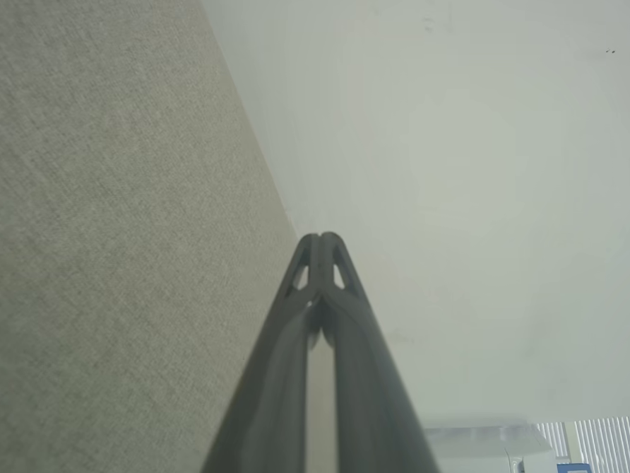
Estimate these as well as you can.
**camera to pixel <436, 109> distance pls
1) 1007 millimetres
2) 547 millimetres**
2

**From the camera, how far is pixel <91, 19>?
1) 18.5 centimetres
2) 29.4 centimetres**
1

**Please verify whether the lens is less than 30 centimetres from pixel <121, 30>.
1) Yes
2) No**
1

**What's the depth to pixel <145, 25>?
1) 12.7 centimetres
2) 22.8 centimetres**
2

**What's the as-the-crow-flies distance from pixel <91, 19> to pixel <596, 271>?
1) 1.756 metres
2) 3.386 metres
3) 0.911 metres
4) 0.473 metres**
3

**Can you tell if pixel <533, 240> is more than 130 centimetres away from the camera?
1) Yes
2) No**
2

